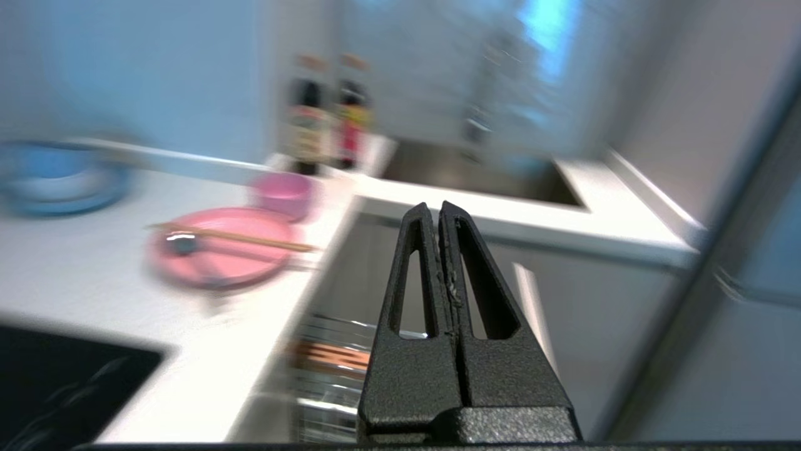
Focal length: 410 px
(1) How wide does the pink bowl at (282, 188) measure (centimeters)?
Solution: The pink bowl at (282, 188): about 10.8 cm.
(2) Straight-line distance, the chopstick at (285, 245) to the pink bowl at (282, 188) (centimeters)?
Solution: I'd say 16.3 cm.
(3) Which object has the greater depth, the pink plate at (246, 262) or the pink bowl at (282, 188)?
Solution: The pink bowl lies farther out.
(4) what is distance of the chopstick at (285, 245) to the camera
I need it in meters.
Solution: 0.627 m.
